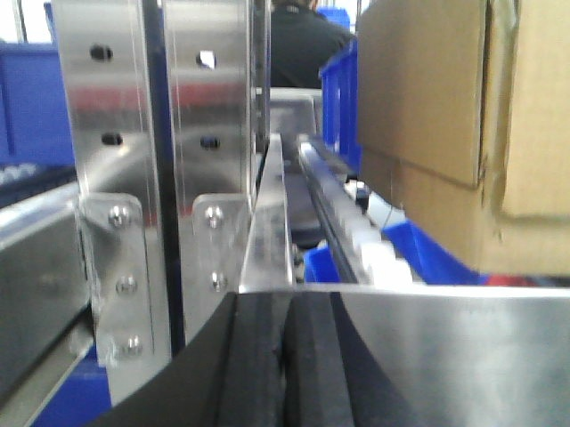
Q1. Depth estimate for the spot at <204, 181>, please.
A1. Roughly 29 cm from the viewpoint.

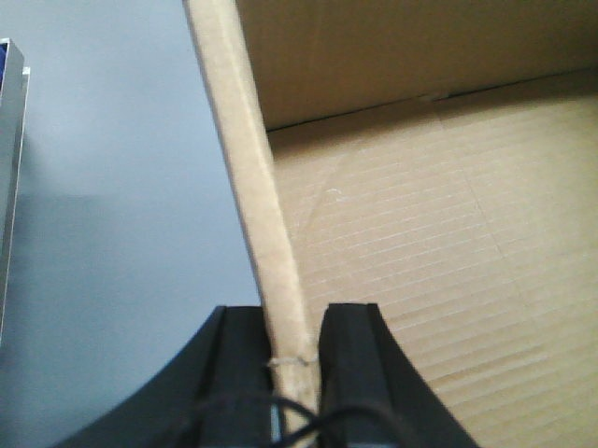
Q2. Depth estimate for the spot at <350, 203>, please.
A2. Roughly 31 cm from the viewpoint.

